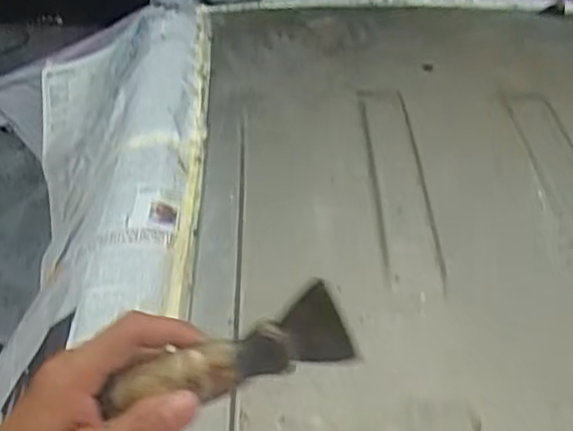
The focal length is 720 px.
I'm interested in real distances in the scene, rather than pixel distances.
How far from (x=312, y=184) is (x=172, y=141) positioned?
0.482ft

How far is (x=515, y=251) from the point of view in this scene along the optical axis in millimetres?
600

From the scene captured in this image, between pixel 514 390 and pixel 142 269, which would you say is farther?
pixel 142 269

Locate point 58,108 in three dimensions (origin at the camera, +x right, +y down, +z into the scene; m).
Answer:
(-0.428, -0.202, 1.348)

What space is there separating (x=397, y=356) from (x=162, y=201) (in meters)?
0.250

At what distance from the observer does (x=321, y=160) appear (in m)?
0.669

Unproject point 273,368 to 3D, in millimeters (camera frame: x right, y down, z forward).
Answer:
(-7, 78, 368)

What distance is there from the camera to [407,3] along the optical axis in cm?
108.6

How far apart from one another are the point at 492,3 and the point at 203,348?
947mm

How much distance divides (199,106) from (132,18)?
52.9cm

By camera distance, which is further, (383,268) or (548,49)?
(548,49)

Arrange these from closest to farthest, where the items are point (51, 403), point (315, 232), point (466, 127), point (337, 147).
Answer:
point (51, 403), point (315, 232), point (337, 147), point (466, 127)

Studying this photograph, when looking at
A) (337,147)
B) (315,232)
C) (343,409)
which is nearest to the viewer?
(343,409)

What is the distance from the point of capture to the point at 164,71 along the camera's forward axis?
815 millimetres

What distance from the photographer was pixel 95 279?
0.553 m

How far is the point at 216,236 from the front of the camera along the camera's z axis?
0.592m

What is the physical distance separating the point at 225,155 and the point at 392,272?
24.0 centimetres

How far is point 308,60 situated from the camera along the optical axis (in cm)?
86.3

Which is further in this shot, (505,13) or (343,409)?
(505,13)

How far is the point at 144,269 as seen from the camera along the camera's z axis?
1.854 ft

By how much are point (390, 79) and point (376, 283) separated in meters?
0.363

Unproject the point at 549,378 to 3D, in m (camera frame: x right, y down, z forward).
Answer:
(0.177, 0.109, 0.484)

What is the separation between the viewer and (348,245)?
1.910 feet
